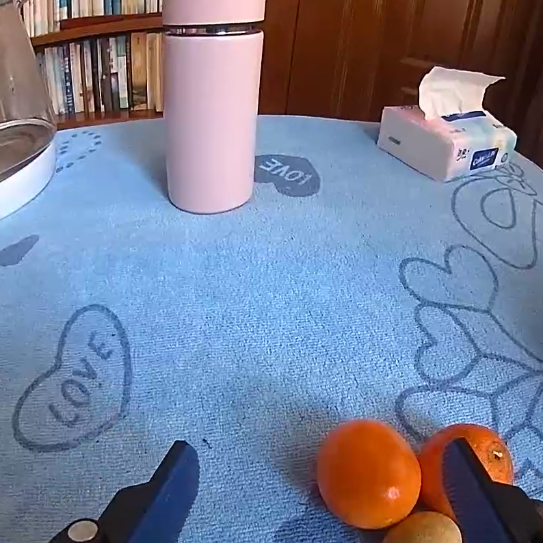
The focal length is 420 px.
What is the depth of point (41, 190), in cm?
27.9
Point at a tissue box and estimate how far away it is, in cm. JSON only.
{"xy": [447, 147], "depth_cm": 33.9}
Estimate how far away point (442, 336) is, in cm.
22.2
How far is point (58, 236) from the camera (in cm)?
23.6
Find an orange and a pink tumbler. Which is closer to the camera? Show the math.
Orange: pixel (367, 468), depth ≈ 13.3 cm
Pink tumbler: pixel (212, 14), depth ≈ 18.0 cm
Comparison: 13.3 < 18.0
Closer: orange
